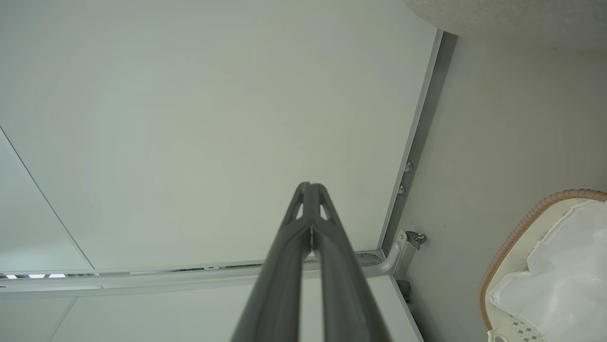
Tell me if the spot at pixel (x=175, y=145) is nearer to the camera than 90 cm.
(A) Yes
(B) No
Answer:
(A) Yes
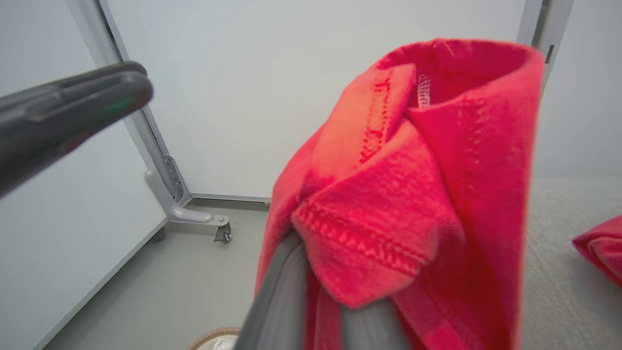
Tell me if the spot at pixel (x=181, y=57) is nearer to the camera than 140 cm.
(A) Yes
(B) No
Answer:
(A) Yes
